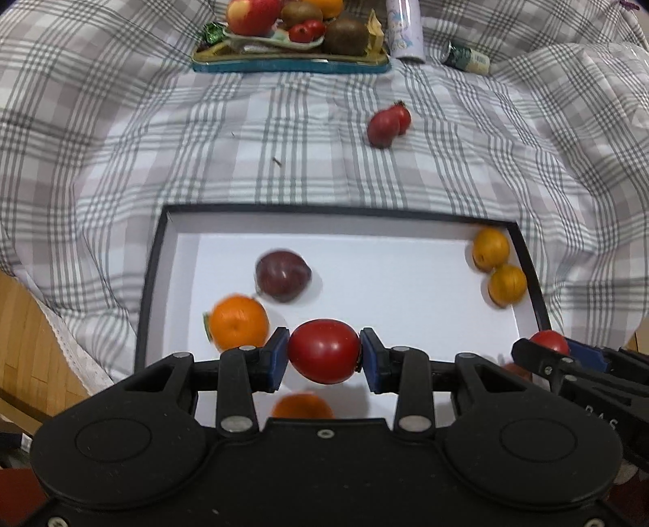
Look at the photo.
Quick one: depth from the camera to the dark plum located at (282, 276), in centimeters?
21.6
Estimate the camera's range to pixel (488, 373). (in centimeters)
8.3
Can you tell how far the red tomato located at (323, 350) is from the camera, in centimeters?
12.7
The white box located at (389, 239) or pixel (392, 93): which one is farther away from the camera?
pixel (392, 93)
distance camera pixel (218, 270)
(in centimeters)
23.9
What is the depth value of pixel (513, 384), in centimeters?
7.2
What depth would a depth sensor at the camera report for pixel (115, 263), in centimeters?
23.1
